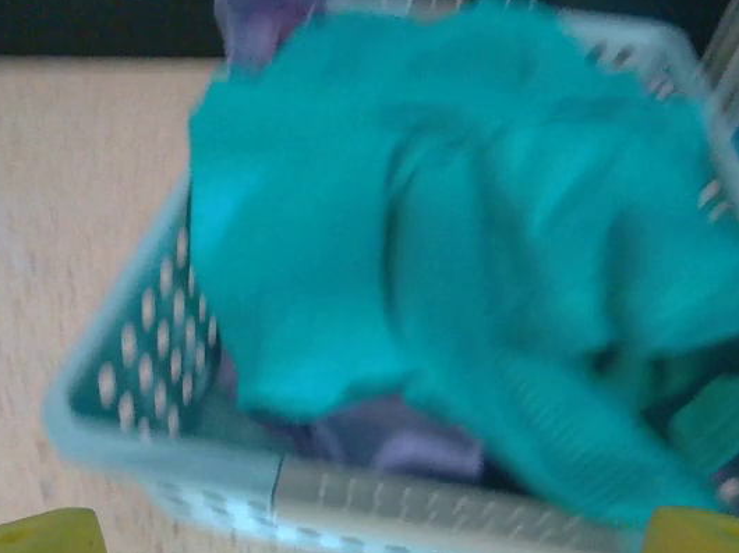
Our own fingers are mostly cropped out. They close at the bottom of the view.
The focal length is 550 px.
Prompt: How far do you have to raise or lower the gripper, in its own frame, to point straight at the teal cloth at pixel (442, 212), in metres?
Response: 0.037 up

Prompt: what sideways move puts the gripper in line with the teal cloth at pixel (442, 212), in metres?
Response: 0.019 to the right

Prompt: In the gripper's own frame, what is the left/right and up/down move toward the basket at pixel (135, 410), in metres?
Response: 0.073 to the left; 0.026 down

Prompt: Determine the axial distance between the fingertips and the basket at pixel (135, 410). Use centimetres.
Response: 7.5

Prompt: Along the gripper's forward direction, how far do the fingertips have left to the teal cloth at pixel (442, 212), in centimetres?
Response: 7.4

